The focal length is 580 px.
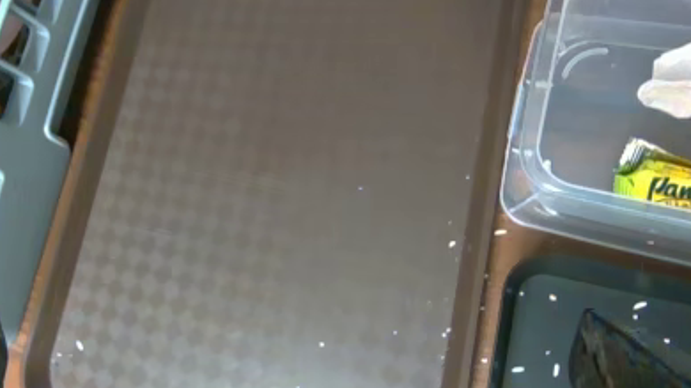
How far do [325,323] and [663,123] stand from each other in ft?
0.769

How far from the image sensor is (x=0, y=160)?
37.4 centimetres

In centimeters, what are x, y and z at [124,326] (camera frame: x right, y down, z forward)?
(-15.7, 9.5, 40.2)

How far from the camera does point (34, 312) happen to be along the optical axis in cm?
41.5

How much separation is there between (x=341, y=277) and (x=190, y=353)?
4.56 inches

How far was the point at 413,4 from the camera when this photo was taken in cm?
40.3

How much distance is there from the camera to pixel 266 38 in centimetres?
42.1

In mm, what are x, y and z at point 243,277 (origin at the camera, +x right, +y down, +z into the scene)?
(-70, 56, 392)

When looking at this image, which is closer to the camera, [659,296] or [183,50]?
[659,296]

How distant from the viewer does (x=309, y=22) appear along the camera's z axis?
1.365ft

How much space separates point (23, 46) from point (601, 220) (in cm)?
39.5

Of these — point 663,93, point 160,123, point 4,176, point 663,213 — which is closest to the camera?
point 663,213

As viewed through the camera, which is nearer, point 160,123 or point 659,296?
point 659,296

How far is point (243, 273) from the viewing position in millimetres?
392

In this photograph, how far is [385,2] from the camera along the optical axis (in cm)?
40.7

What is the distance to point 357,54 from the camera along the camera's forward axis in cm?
40.4

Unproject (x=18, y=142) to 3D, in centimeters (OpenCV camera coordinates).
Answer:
(-23.4, -3.6, 38.6)

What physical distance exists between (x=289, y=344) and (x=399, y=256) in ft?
0.298

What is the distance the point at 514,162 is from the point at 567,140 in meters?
0.033

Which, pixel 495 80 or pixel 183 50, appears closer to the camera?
pixel 495 80

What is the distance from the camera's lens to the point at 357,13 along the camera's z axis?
1.344ft

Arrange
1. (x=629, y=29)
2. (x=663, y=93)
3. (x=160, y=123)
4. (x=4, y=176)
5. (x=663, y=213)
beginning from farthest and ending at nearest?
(x=160, y=123)
(x=4, y=176)
(x=629, y=29)
(x=663, y=93)
(x=663, y=213)

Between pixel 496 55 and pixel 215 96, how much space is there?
20.1 centimetres
